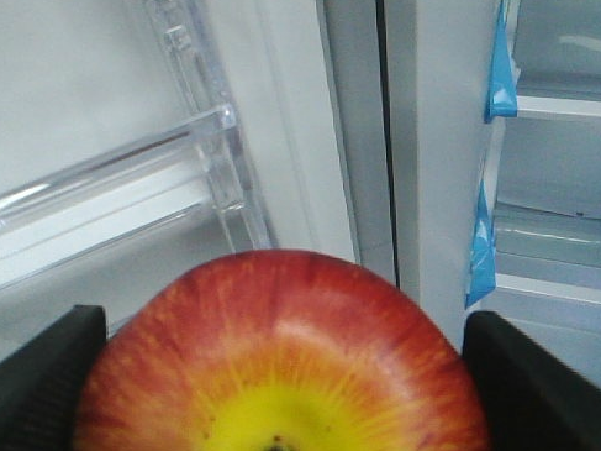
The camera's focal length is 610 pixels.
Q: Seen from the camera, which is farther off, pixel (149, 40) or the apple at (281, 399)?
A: pixel (149, 40)
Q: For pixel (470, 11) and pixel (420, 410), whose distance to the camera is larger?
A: pixel (470, 11)
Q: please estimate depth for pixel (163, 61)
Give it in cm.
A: 21.1 centimetres
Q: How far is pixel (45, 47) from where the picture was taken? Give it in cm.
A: 19.5 centimetres
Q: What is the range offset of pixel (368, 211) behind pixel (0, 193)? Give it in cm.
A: 10.3 centimetres
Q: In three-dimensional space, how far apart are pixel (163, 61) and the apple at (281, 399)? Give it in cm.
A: 15.2 centimetres
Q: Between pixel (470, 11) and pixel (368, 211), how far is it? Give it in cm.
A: 12.5 centimetres
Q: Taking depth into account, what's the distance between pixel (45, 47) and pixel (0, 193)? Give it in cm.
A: 6.0 centimetres
